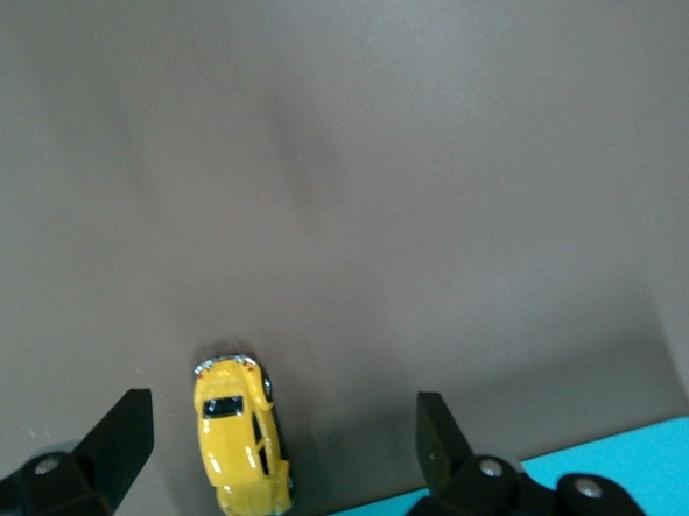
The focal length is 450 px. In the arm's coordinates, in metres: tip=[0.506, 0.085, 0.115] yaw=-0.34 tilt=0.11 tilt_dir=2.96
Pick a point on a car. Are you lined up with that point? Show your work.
Car: pixel (241, 437)
Where the gripper would land: (319, 307)
Error right in the picture ≈ -0.045 m
Error up in the picture ≈ -0.072 m
Picture right, in the arm's axes = (cos(yaw), sin(yaw)) = (cos(-0.34), sin(-0.34)) = (0.943, -0.333)
Picture up, in the arm's axes = (-sin(yaw), cos(yaw)) = (0.333, 0.943)
Move = error right × picture right + error up × picture up = -0.045 × (0.943, -0.333) + (-0.072) × (0.333, 0.943) = (-0.066, -0.053) m
Goal = tip + move = (0.506, 0.085) + (-0.066, -0.053) = (0.440, 0.032) m
Distance to move = √((-0.066)² + (-0.053)²) = 0.085 m
Lined up (within 0.02 m)? 0.085 ≥ 0.02, so no
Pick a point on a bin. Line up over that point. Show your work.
Bin: pixel (631, 452)
Where the gripper would land: (319, 307)
Error right in the picture ≈ 0.191 m
Error up in the picture ≈ -0.087 m
Picture right, in the arm's axes = (cos(yaw), sin(yaw)) = (cos(-0.34), sin(-0.34)) = (0.943, -0.333)
Picture up, in the arm's axes = (-sin(yaw), cos(yaw)) = (0.333, 0.943)
Move = error right × picture right + error up × picture up = 0.191 × (0.943, -0.333) + (-0.087) × (0.333, 0.943) = (0.151, -0.146) m
Goal = tip + move = (0.506, 0.085) + (0.151, -0.146) = (0.657, -0.061) m
Distance to move = √(0.151² + (-0.146)²) = 0.210 m
Already lined up (within 0.02 m)? 0.210 ≥ 0.02, so no
